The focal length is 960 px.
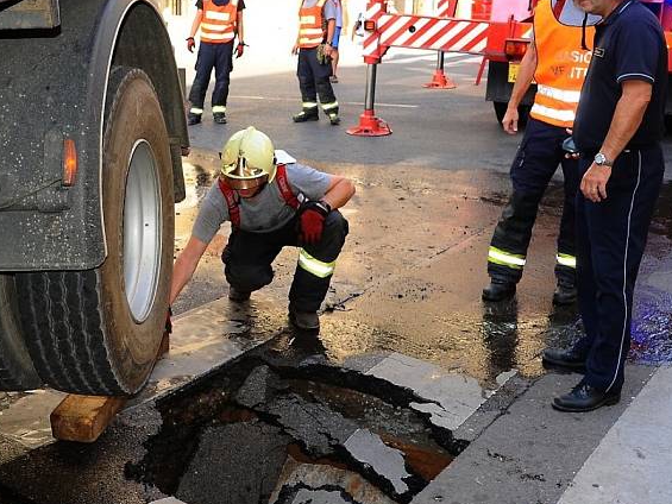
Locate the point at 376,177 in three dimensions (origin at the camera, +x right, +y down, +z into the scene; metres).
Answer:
(0.32, -0.60, 7.72)

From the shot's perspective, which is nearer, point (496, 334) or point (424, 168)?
point (496, 334)

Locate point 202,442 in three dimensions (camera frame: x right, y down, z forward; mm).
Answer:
(-509, 728, 3687)

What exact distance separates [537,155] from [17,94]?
10.3 feet

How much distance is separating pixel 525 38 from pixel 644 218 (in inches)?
217

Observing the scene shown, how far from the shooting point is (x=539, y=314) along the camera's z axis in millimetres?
4827

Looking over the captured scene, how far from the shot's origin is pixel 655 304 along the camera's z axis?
4.87 metres

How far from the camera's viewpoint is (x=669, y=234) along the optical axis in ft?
20.7

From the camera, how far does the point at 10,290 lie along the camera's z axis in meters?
2.57

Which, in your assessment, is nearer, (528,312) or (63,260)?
(63,260)

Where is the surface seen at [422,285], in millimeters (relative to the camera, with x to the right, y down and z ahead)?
(461, 179, 5175)

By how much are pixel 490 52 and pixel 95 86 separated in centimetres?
714

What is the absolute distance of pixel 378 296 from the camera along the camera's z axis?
4996mm

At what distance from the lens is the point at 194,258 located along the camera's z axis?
3895mm

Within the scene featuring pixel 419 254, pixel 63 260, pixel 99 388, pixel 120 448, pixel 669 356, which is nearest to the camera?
pixel 63 260

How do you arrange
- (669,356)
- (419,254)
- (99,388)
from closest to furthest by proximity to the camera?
(99,388)
(669,356)
(419,254)

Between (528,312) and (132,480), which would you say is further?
(528,312)

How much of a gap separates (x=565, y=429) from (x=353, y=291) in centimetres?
173

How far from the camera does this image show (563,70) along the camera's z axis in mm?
4857

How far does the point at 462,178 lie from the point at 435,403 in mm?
4131

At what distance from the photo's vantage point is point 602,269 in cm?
364

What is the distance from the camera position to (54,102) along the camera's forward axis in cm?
235

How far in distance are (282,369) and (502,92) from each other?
6.15 m
